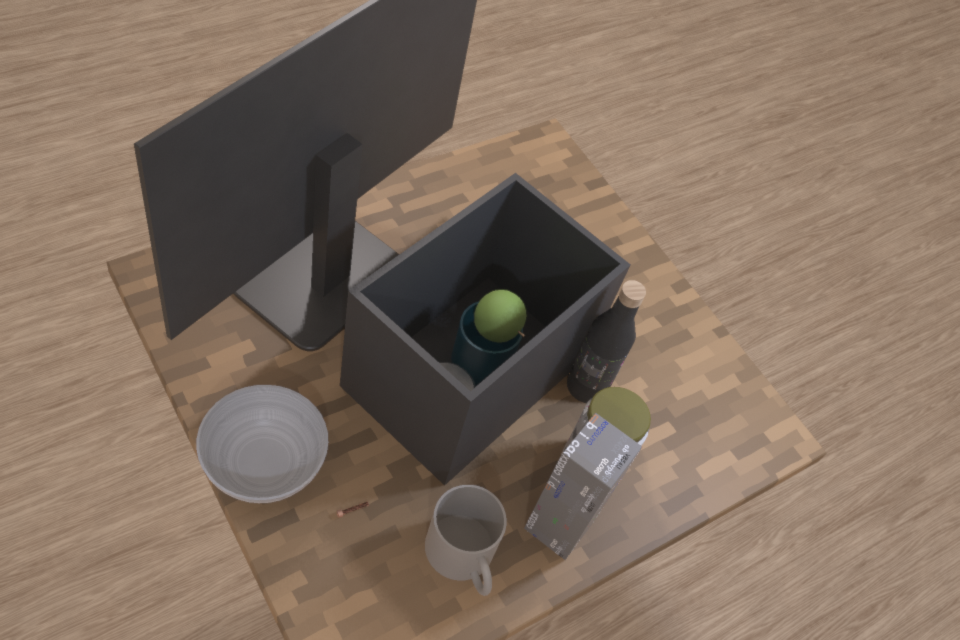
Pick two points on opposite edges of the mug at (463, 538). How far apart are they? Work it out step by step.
Real span ≈ 11.6 cm
Endpoints: (454, 579), (476, 486)
Apparent span = √((476 − 454)² + (579 − 486)²) = 96 px
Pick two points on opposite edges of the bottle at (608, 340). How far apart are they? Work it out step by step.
Real span ≈ 5.8 cm
Endpoints: (589, 331), (629, 351)
Apparent span = √((629 − 589)² + (351 − 331)²) = 45 px
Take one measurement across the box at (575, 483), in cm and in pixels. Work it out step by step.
Real span ≈ 6.8 cm
Endpoints: (554, 469), (605, 502)
Apparent span = √((605 − 554)² + (502 − 469)²) = 61 px
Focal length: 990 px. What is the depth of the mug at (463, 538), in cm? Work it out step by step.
Distance = focal length × real span ÷ apparent span = 990 × 11.6 ÷ 96 = 119.6 cm
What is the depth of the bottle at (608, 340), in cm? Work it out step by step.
Distance = focal length × real span ÷ apparent span = 990 × 5.8 ÷ 45 = 127.6 cm
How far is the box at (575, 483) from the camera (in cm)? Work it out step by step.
Distance = focal length × real span ÷ apparent span = 990 × 6.8 ÷ 61 = 110.4 cm
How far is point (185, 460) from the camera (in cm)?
205.0
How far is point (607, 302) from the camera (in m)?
1.296
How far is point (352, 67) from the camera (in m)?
1.137
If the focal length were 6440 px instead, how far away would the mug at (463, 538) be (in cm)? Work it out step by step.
Distance = focal length × real span ÷ apparent span = 6440 × 11.6 ÷ 96 = 778.2 cm
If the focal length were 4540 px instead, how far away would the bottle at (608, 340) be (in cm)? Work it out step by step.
Distance = focal length × real span ÷ apparent span = 4540 × 5.8 ÷ 45 = 585.2 cm
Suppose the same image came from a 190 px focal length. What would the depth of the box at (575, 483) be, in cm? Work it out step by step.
Distance = focal length × real span ÷ apparent span = 190 × 6.8 ÷ 61 = 21.2 cm
